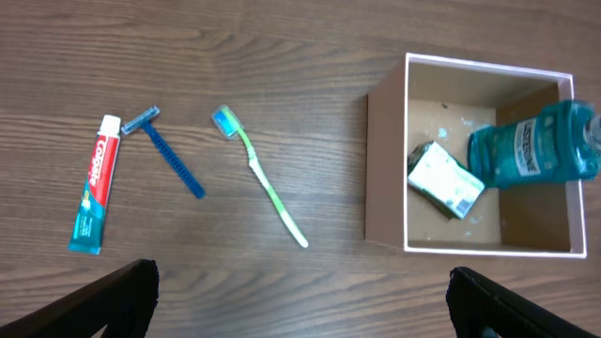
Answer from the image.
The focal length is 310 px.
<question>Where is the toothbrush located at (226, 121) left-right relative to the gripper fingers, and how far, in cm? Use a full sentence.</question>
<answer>Measured sideways from the fingers, the position of the toothbrush located at (226, 121) is 8.5 cm left.</answer>
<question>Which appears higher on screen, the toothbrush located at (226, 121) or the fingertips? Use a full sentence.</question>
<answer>The toothbrush located at (226, 121) is higher in the photo.</answer>
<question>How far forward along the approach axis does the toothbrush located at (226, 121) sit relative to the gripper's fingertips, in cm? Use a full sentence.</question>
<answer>The forward offset of the toothbrush located at (226, 121) from the gripper's fingertips along the gripper's axis is 26.6 cm.</answer>
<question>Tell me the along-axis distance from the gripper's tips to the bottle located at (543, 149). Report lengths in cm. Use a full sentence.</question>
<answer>The approach-axis offset between the TCP and the bottle located at (543, 149) is 20.1 cm.</answer>
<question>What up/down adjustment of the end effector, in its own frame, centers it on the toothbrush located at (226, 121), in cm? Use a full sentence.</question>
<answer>In the end effector's frame, the vertical correction needed to align with the toothbrush located at (226, 121) is 3.2 cm down.</answer>
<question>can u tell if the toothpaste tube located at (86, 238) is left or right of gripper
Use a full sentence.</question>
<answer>Compared with the jaws, the toothpaste tube located at (86, 238) is off to the left.</answer>
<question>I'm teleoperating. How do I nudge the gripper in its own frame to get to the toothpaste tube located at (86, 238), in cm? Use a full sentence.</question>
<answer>The fingertips will meet the toothpaste tube located at (86, 238) after a gripper-frame move of 22.0 cm left, 12.8 cm down and 17.7 cm forward.</answer>
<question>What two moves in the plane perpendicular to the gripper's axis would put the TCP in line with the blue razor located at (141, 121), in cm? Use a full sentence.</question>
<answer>The sideways and vertical offset from the gripper's axis to the blue razor located at (141, 121) is 17.5 cm left and 2.6 cm down.</answer>
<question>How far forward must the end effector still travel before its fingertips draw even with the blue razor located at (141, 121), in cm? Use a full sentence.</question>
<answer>Measured along the approach axis, the fingertips are short of the blue razor located at (141, 121) by 24.9 cm.</answer>
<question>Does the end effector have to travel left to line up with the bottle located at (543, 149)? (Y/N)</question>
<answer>N</answer>
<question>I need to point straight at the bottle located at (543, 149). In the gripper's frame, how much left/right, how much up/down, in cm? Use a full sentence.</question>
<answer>The in-plane displacement from the gripper axis to the bottle located at (543, 149) amounts to 23.5 cm right and 3.9 cm down.</answer>
